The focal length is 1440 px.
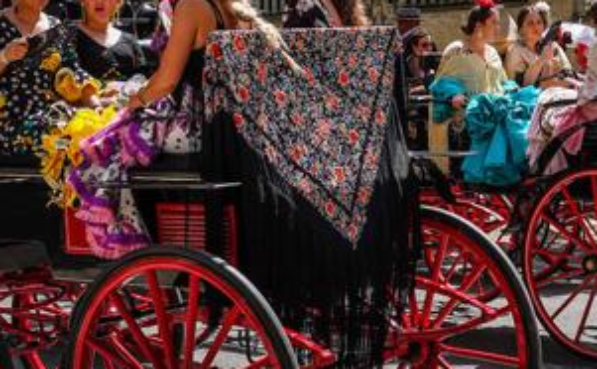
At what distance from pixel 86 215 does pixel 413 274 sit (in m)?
1.28

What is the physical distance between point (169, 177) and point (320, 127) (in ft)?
1.94

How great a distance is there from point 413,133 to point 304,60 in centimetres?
623

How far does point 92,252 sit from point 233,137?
0.86 metres

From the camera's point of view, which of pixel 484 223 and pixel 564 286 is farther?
pixel 564 286

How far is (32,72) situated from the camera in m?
6.17

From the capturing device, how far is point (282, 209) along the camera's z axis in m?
5.08

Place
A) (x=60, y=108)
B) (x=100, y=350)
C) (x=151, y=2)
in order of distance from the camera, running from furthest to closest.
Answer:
(x=151, y=2)
(x=60, y=108)
(x=100, y=350)

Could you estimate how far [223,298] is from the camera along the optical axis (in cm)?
488

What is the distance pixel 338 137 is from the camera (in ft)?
17.6

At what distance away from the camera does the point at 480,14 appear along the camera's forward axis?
1055 cm

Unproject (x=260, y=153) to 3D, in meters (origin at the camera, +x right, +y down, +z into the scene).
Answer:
(-0.13, -0.11, 5.05)

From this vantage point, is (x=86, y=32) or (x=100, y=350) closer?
(x=100, y=350)

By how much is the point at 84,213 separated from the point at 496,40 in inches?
260

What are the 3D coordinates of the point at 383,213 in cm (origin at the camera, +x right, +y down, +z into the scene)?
(32, 11, 549)

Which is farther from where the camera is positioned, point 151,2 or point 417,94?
point 417,94

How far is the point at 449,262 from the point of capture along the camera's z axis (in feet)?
22.5

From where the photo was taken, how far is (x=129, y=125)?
541 centimetres

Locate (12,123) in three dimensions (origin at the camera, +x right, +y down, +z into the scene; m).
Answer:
(-1.21, -0.26, 6.09)

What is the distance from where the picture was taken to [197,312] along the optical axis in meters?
4.96

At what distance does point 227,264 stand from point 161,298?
1.21 ft

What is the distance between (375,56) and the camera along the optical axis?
5.47 metres

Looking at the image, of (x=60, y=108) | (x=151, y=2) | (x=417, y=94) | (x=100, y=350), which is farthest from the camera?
(x=417, y=94)
